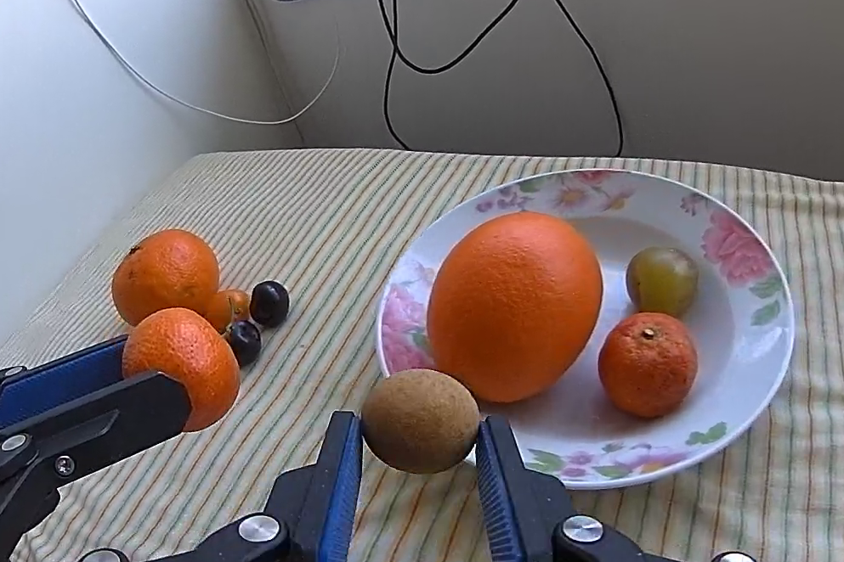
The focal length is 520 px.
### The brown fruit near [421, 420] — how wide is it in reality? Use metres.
0.027m

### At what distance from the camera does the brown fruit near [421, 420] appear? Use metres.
0.113m

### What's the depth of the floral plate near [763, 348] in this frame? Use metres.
0.167m

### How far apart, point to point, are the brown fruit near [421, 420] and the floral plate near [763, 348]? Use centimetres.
14.3cm

